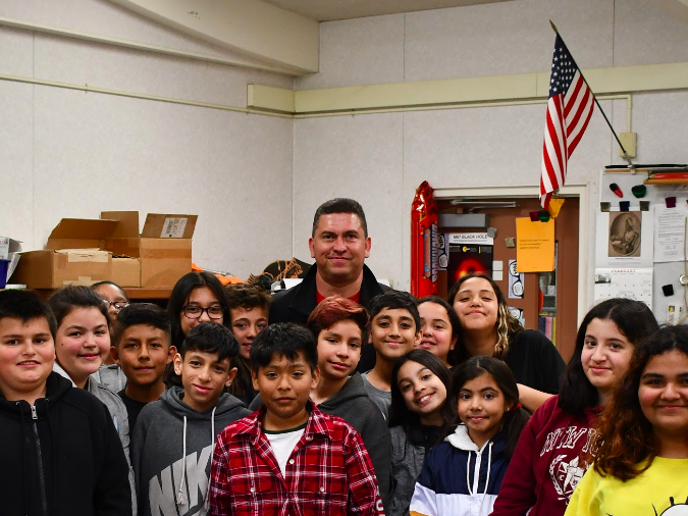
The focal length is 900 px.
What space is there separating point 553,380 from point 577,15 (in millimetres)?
3832

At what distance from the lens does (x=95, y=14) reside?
575cm

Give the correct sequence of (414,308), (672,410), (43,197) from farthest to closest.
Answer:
(43,197) → (414,308) → (672,410)

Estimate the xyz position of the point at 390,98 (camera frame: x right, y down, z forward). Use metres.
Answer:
(0.35, -1.20, 6.75)

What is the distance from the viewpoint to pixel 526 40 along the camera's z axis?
627cm

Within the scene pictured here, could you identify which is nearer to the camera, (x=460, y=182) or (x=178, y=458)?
(x=178, y=458)

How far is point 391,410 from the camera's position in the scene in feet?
9.14

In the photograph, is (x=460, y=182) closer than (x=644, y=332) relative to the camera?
No

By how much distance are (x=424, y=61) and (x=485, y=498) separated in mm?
4681

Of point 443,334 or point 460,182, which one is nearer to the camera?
point 443,334

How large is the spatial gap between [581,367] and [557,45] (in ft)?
10.0

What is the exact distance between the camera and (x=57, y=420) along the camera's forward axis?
227 centimetres

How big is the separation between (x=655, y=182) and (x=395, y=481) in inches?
147

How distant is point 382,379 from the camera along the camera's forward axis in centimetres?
293

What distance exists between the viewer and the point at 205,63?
21.4ft

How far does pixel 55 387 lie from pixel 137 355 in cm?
56

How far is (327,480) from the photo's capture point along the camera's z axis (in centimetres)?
237

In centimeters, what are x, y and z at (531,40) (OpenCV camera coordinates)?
(131, -152, 626)

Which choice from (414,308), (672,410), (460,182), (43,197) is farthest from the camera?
(460,182)

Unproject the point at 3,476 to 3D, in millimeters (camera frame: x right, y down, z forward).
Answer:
(-818, 525, 2177)

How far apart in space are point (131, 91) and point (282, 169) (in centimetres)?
146

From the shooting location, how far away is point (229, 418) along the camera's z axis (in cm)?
271

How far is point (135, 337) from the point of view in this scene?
2890 mm
